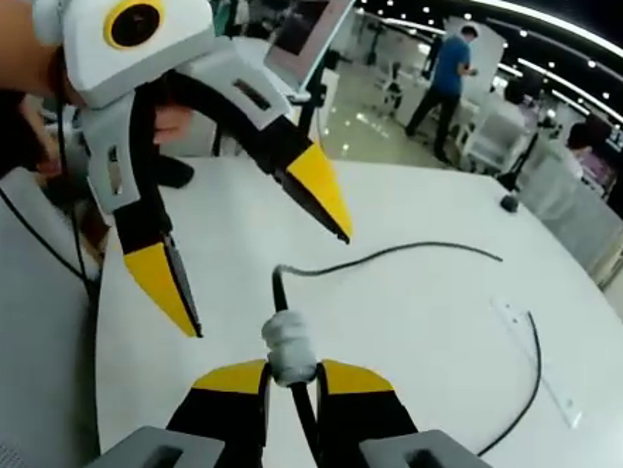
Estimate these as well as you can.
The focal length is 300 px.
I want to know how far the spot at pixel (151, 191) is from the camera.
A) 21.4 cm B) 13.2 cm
B) 13.2 cm
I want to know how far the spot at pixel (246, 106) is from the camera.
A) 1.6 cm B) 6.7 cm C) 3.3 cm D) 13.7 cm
D) 13.7 cm
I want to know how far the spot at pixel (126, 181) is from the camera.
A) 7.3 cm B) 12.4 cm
B) 12.4 cm
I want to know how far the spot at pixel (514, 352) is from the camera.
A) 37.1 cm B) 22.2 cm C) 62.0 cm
A) 37.1 cm
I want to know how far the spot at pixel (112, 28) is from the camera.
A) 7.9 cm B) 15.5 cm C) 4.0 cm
A) 7.9 cm
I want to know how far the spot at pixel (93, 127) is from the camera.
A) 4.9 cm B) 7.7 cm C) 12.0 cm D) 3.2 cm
C) 12.0 cm
